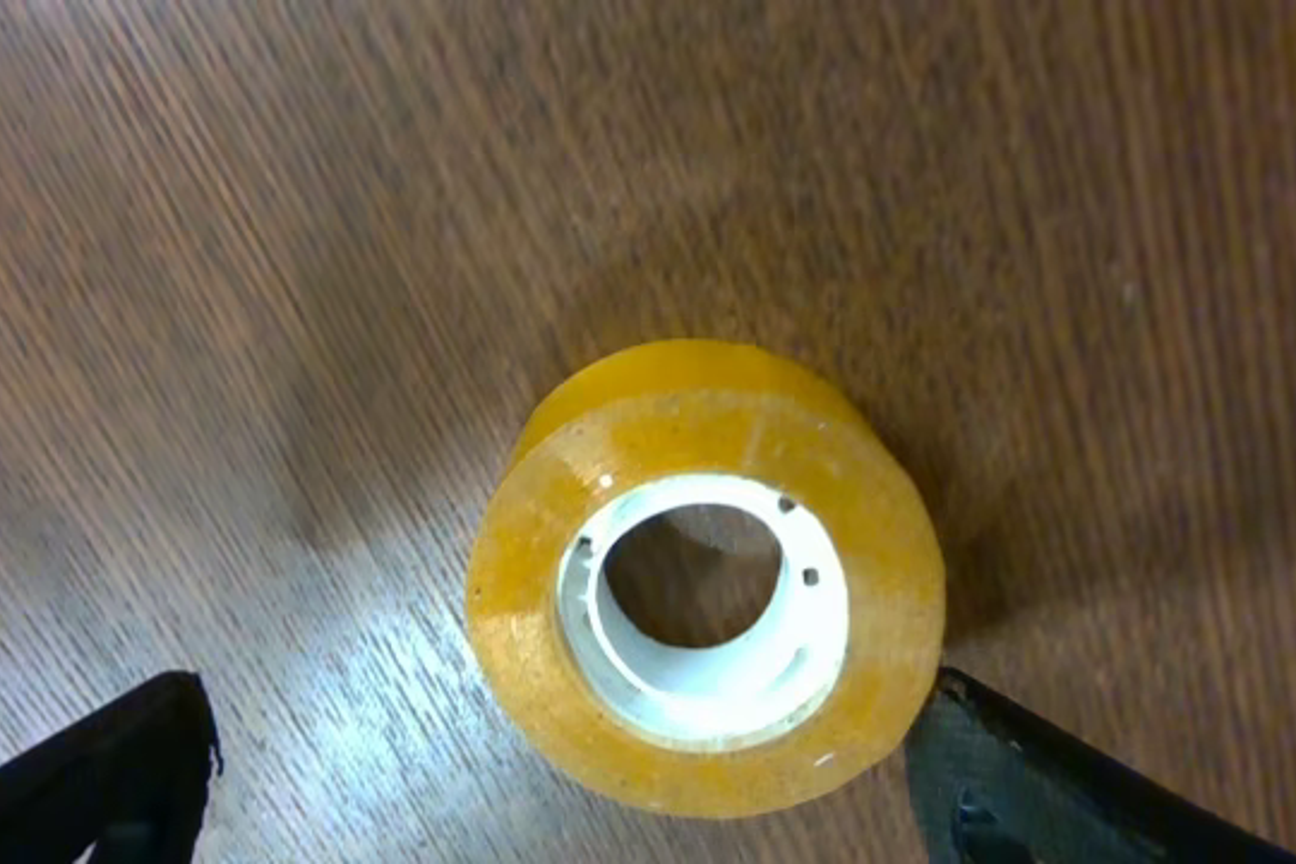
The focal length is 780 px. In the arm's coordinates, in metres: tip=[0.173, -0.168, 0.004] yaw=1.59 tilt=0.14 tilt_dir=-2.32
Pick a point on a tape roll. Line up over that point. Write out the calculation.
Tape roll: pixel (721, 730)
Where the gripper would land: (559, 710)
Gap right in the picture ~ 0.019 m
Gap up in the picture ~ 0.000 m
Picture right, in the arm's axes = (cos(yaw), sin(yaw)) = (cos(1.59), sin(1.59)) = (-0.019, 1.000)
Picture up, in the arm's axes = (-sin(yaw), cos(yaw)) = (-1.000, -0.019)
Move = gap right * picture right + gap up * picture up = 0.019 * (-0.019, 1.000) + 0.000 * (-1.000, -0.019) = (0.000, 0.019) m
Goal = tip + move = (0.173, -0.168) + (0.000, 0.019) = (0.173, -0.149) m
Distance to move = sqrt(0.000**2 + 0.019**2) = 0.019 m
Lined up to begin with (within 0.02 m)? 0.019 < 0.02, so yes
